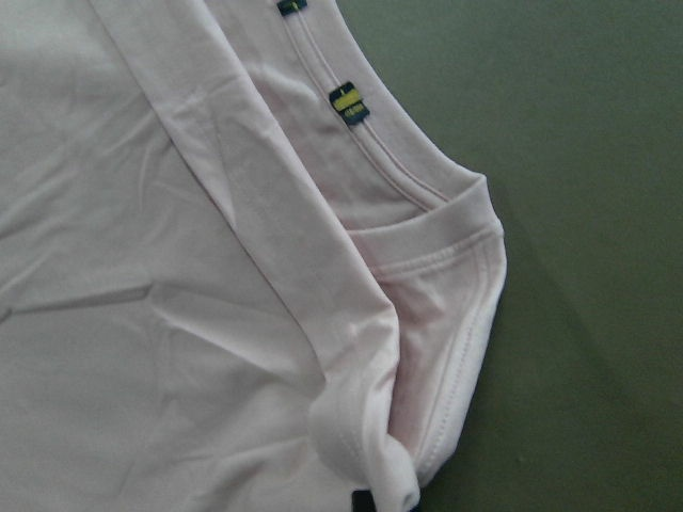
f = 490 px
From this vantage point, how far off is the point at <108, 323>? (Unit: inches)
It's roughly 8.6 inches from the lens.
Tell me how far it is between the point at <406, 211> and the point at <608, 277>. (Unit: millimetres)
Around 84 millimetres.
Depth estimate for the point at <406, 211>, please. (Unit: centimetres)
About 20.4 centimetres.
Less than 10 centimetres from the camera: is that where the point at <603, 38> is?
no
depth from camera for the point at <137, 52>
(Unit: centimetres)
It's 21.6 centimetres away.
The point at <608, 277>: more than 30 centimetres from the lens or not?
no
